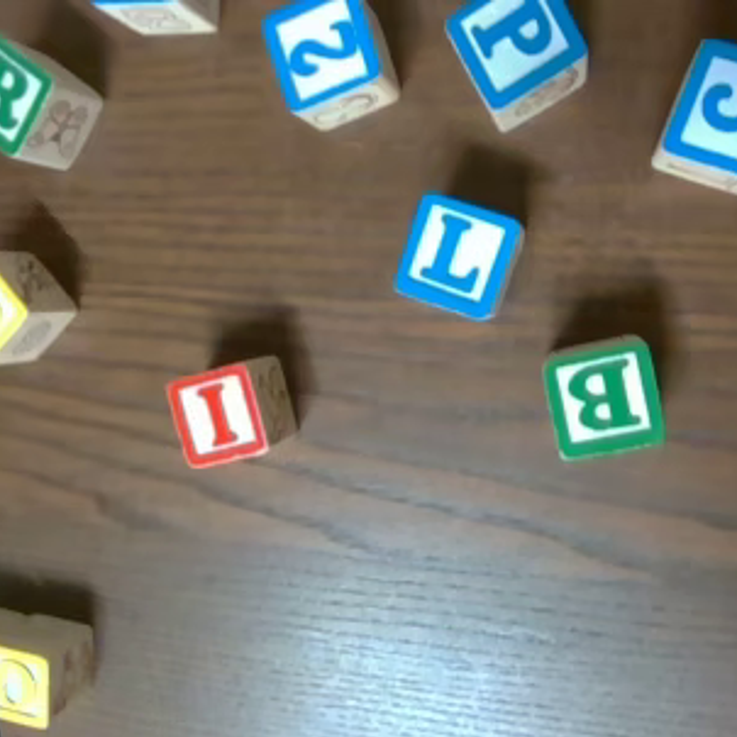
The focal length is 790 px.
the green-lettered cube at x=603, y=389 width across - 30 mm
